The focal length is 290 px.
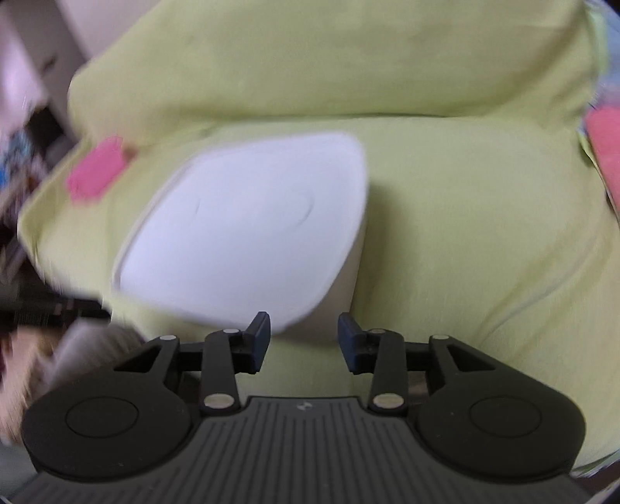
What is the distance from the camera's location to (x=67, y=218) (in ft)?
2.859

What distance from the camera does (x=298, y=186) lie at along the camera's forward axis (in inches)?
11.19

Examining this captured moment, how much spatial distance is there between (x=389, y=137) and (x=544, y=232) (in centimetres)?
32.7

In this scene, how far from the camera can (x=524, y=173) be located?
1.159 feet

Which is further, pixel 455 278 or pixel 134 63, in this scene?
pixel 134 63

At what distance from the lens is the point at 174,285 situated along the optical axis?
0.263 metres

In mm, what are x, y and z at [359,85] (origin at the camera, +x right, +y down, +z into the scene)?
(114, -331, 519)

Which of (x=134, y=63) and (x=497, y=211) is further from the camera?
(x=134, y=63)

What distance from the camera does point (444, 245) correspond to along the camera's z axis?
0.330 metres

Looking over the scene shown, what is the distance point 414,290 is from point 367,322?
6.5cm

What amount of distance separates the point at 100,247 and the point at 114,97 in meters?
0.597

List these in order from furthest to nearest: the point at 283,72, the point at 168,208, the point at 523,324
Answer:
1. the point at 283,72
2. the point at 168,208
3. the point at 523,324

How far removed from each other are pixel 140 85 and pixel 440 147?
88.0 centimetres

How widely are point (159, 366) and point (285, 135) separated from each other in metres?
0.633

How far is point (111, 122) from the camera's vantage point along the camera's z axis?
89.2cm

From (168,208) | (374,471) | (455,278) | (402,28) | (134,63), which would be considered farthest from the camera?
(134,63)

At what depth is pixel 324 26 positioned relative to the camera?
44.0 cm

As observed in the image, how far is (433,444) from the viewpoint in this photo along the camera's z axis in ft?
0.138

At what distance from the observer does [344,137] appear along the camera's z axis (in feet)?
1.041

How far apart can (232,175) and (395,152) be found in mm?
288

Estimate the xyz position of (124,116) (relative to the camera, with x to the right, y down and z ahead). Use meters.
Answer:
(-0.649, -0.482, 0.842)

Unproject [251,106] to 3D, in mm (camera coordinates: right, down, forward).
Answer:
(-130, -362, 676)

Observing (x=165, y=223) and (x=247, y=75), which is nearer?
(x=165, y=223)
